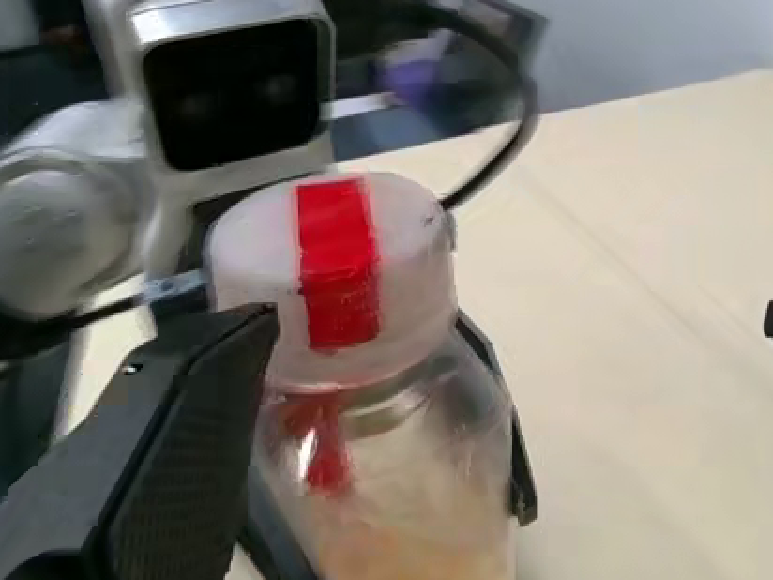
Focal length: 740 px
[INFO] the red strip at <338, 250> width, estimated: 1.2 centimeters
